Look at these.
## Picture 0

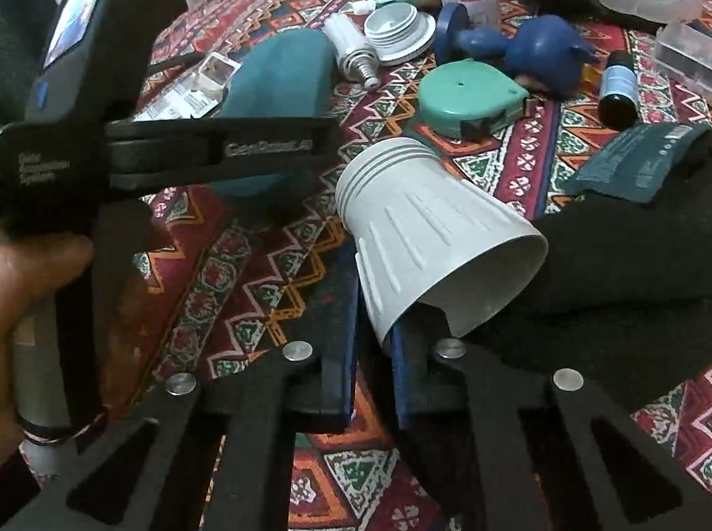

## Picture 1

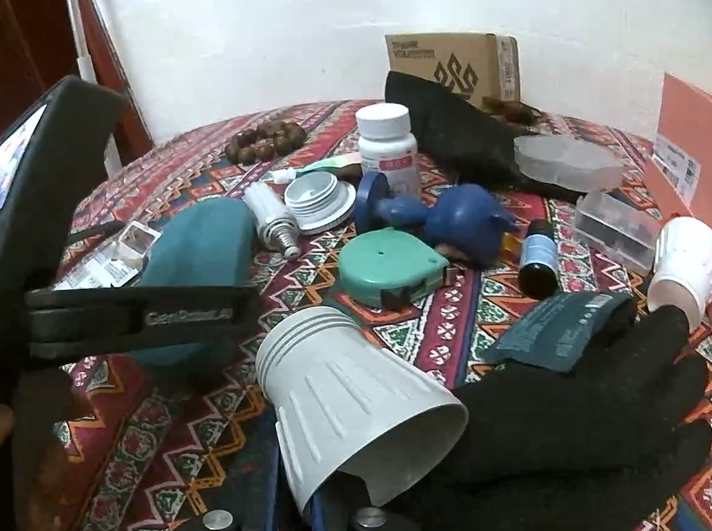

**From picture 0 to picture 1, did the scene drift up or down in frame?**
Down

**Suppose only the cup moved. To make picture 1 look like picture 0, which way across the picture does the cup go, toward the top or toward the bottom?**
Toward the top

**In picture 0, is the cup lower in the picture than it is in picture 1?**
No

